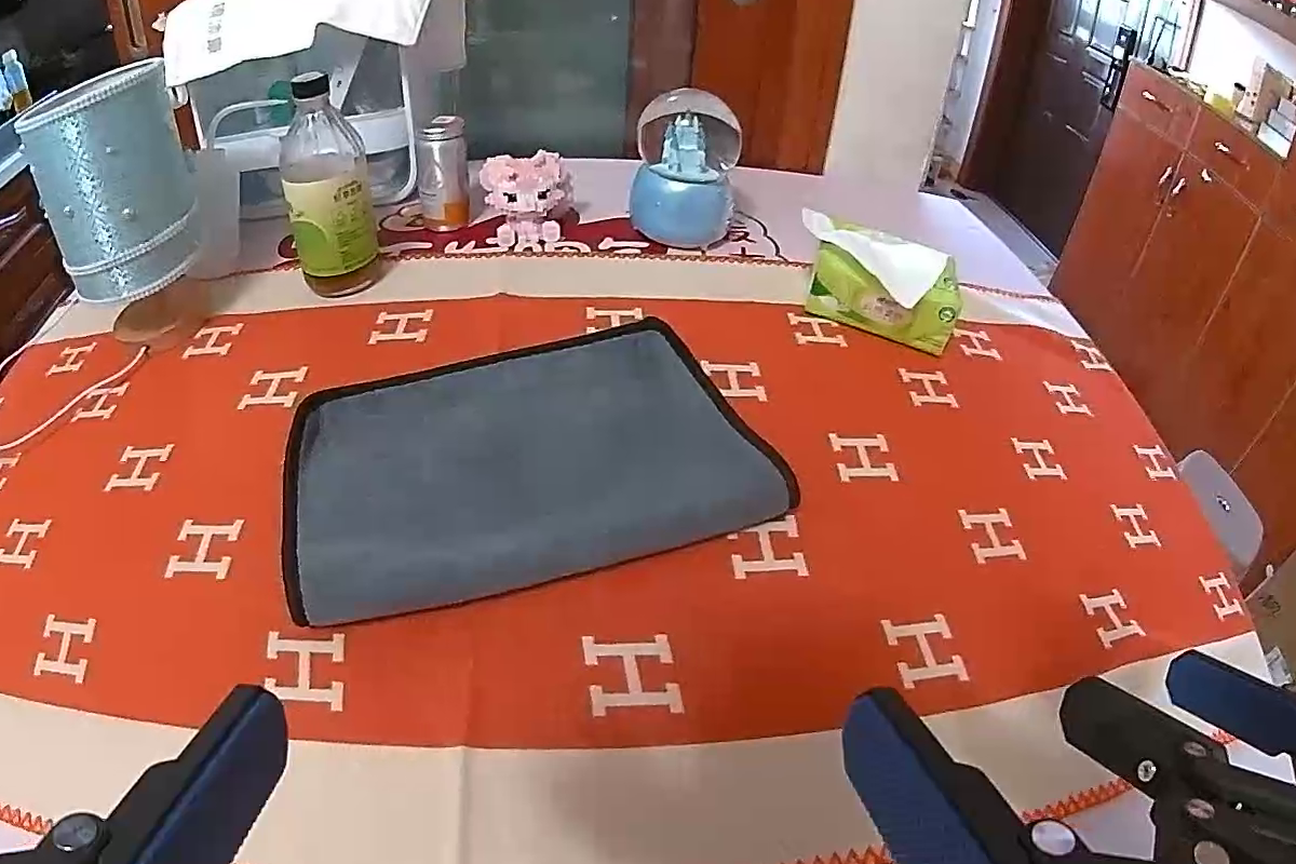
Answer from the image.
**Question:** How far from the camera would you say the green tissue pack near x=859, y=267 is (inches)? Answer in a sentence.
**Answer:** The estimated depth of the green tissue pack near x=859, y=267 from the camera is 18.9 in.

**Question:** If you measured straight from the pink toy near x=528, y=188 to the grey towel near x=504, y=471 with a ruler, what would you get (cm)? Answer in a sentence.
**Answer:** The Euclidean distance from the pink toy near x=528, y=188 to the grey towel near x=504, y=471 measures 32.0 cm.

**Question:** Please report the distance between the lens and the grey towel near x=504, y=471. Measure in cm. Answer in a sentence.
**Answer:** Seen from the camera, the grey towel near x=504, y=471 lies at a depth of 40.6 cm.

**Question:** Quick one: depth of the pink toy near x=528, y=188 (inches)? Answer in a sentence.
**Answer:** The camera sees the pink toy near x=528, y=188 at a depth of 22.5 in.

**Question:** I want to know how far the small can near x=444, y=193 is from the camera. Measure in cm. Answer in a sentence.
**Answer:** Looking through the camera, the small can near x=444, y=193 is about 60.1 cm away.

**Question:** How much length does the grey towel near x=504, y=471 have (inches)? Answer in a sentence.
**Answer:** The real-world length of the grey towel near x=504, y=471 comes to approximately 11.7 in.

